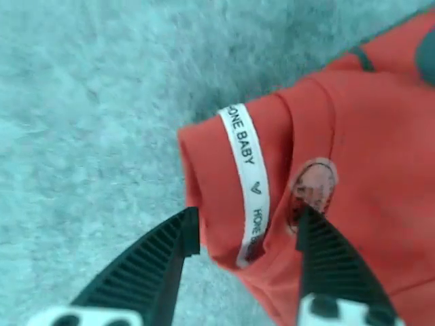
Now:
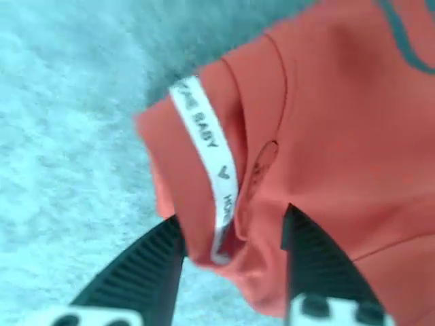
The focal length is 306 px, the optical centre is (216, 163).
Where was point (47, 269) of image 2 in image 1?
out of view
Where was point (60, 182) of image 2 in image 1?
out of view
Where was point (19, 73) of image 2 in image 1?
out of view
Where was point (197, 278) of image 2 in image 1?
hidden
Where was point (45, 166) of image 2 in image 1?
out of view
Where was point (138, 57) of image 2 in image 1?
[58, 75]
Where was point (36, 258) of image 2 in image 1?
out of view
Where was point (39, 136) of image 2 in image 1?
out of view
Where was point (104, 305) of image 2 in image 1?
on the gripper
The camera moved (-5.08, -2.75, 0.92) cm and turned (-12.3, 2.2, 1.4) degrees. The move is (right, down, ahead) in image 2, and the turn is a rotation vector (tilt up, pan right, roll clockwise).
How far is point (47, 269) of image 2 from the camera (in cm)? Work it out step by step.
In image 1: out of view, so can't triangulate
Depth by eye ≈ 16.3 cm
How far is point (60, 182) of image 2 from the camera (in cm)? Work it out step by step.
In image 1: out of view, so can't triangulate
Depth by eye ≈ 14.3 cm
